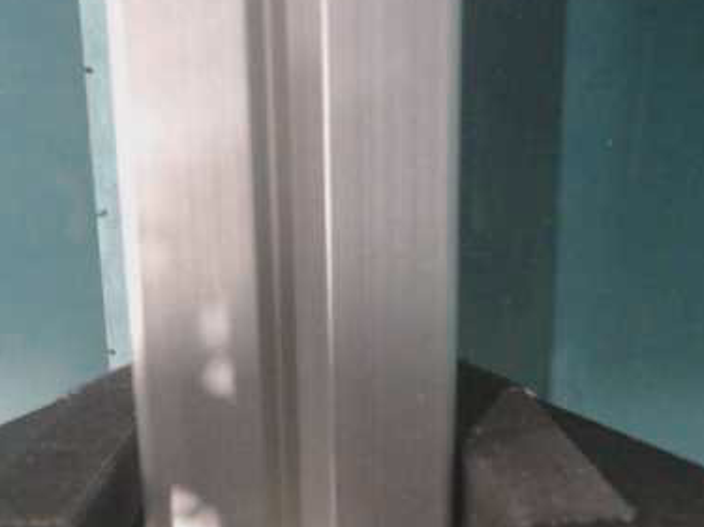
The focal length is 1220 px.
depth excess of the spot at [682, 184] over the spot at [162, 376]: 1.8 in.
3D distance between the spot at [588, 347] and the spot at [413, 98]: 2.6 in.
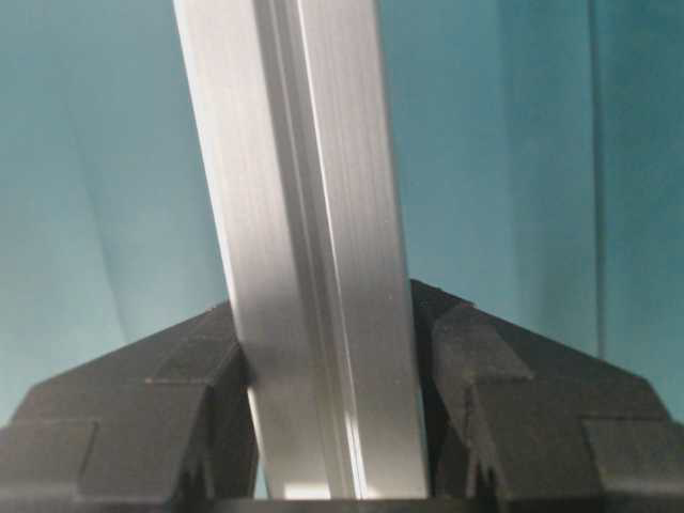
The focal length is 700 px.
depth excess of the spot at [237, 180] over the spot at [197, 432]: 0.9 in.
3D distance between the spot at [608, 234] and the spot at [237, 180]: 15.5 in.
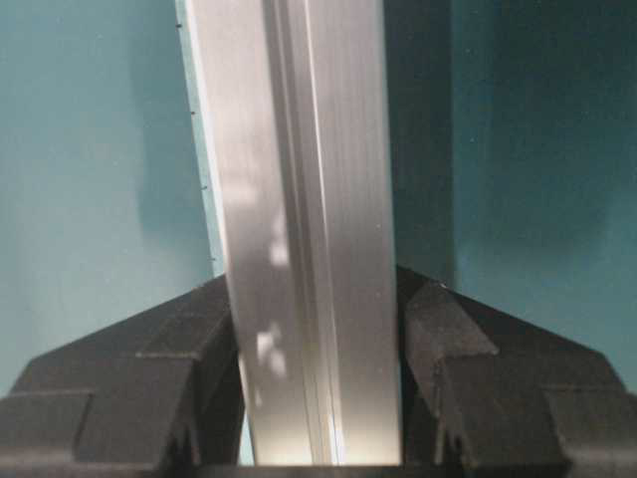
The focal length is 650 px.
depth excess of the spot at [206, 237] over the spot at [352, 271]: 1.7 in.
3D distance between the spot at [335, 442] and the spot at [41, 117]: 3.9 in.
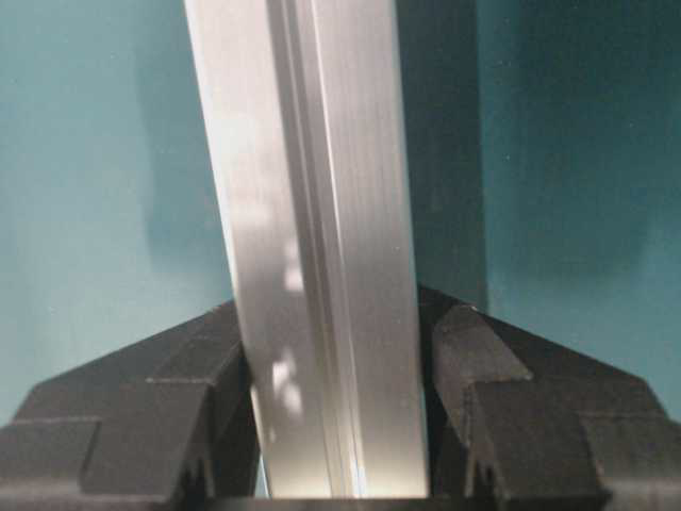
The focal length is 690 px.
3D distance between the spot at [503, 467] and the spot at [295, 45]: 2.7 in.
